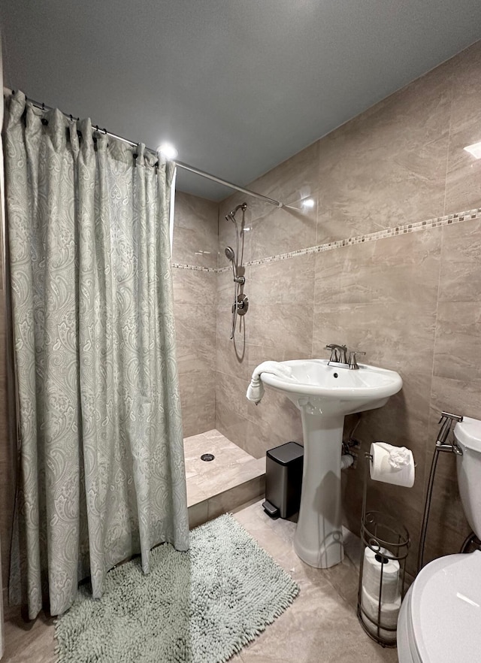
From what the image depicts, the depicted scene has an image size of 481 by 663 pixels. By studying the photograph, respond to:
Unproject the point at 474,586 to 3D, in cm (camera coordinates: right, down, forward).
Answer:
(61, 66, 70)

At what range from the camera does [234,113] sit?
1.38m

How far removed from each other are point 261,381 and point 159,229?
2.81ft

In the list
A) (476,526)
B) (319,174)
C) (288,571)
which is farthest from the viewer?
(319,174)

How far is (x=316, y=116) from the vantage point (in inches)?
55.0

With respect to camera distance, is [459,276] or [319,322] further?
[319,322]

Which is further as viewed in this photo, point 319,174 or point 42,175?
point 319,174

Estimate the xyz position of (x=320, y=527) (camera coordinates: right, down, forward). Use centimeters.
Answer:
(38, 94, 128)

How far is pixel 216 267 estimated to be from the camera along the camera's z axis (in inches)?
99.6

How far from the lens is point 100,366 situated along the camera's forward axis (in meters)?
1.11

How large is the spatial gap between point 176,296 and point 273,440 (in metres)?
1.41

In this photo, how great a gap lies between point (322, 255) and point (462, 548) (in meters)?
1.44

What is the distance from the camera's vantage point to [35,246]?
3.38ft

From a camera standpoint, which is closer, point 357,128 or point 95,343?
point 95,343

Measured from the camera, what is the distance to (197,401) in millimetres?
2490

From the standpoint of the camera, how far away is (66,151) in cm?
104

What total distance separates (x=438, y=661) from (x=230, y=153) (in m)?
2.22

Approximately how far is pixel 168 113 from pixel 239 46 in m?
0.51

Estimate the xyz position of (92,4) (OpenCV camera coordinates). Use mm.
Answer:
(-499, -1099, 901)

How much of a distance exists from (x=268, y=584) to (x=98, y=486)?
2.82 ft

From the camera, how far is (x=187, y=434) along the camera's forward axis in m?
2.45

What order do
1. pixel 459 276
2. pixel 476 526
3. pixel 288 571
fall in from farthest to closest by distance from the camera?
pixel 288 571 → pixel 459 276 → pixel 476 526

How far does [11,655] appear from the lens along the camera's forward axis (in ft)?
3.06
